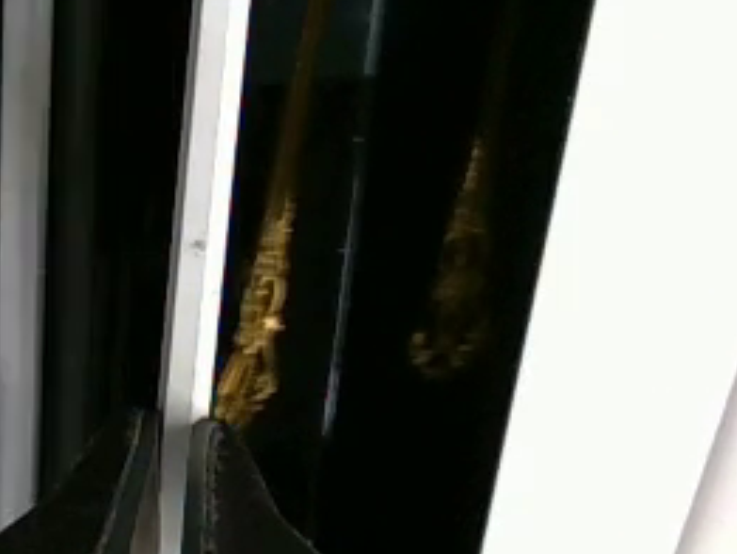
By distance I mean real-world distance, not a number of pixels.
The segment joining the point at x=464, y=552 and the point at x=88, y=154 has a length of 11.9 cm.
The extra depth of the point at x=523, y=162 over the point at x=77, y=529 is 15.4 cm.
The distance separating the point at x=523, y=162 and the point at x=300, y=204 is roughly 5.5 cm.
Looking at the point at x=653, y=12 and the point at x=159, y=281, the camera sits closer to the point at x=159, y=281.
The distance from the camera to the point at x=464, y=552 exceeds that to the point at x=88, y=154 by 5.7 cm.
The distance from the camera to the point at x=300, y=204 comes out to 22.6 cm.
